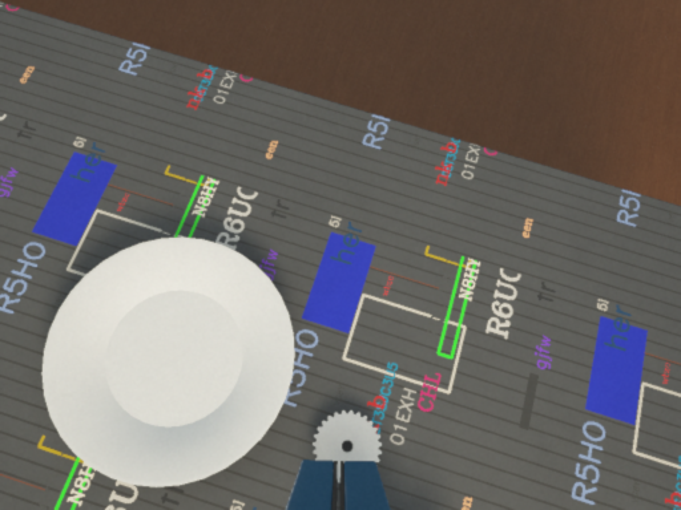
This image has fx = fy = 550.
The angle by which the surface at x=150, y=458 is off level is 18 deg.
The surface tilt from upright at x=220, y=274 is 72 deg.
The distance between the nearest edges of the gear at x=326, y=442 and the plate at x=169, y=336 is 3 centimeters.
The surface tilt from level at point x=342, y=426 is 0 deg.
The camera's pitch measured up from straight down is 18 deg.
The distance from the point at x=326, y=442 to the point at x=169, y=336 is 14 centimeters.
